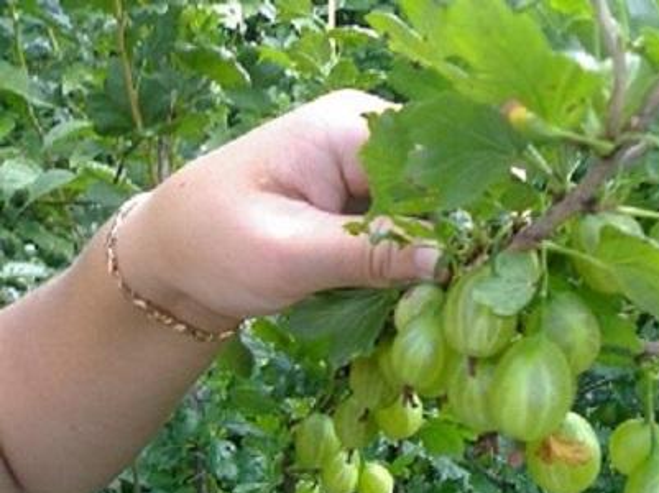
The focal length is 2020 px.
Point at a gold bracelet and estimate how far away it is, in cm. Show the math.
Location: (147, 303)
Opposite edges: (107, 235), (198, 340)
Span in the image = √((198 − 107)² + (340 − 235)²) = 139 px
True span ≈ 4.6 cm
Depth = focal length × true span / span in the image = 2020 × 4.6 / 139 = 66.8 cm
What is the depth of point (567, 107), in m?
0.462
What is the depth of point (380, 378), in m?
0.613
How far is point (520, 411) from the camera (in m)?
0.506
